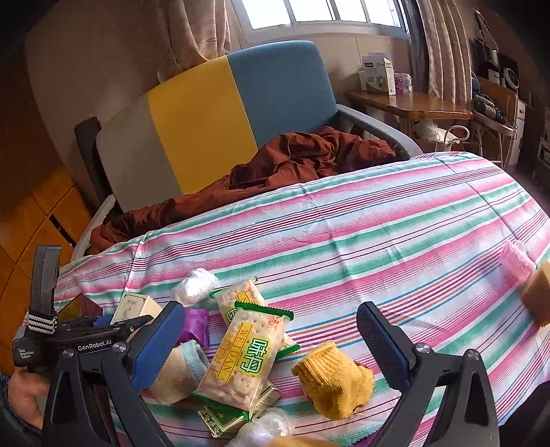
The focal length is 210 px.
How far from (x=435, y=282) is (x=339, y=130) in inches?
31.41

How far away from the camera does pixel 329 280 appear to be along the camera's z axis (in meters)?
0.240

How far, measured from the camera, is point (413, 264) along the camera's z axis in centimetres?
21.8

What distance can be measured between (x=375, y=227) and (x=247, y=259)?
0.616 feet

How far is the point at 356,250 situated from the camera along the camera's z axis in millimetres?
257

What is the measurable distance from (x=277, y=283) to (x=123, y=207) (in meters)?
1.033

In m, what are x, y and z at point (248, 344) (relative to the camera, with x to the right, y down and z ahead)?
(-0.019, 0.089, 0.163)

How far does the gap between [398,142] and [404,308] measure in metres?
0.485

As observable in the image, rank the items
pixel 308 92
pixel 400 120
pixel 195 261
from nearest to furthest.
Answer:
pixel 195 261 → pixel 400 120 → pixel 308 92

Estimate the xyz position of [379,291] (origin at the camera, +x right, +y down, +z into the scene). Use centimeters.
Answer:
(12.3, 5.8, 21.2)

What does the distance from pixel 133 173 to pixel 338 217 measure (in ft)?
3.105

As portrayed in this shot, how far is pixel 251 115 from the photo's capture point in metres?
0.733

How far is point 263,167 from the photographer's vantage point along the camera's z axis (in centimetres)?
49.3

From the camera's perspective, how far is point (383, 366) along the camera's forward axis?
71 mm

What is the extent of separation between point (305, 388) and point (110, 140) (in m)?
1.156

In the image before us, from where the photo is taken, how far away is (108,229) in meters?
0.512

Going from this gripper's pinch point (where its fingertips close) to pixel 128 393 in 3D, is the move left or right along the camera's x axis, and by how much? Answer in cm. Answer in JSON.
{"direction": "left", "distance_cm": 4.5}

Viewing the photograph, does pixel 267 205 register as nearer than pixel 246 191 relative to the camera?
Yes

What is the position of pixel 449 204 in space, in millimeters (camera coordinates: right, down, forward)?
(302, -59, 258)

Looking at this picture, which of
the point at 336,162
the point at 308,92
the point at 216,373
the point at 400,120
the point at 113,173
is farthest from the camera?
the point at 113,173

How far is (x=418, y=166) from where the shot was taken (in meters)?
0.344

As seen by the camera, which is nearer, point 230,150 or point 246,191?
point 246,191

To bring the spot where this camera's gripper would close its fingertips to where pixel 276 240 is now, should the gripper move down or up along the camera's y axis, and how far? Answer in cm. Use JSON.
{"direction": "up", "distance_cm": 3.6}

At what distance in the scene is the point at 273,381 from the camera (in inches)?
6.84

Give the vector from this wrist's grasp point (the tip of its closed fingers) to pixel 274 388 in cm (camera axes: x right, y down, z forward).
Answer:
(0.2, 8.7, 1.5)

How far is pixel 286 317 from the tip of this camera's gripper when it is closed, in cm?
6.9
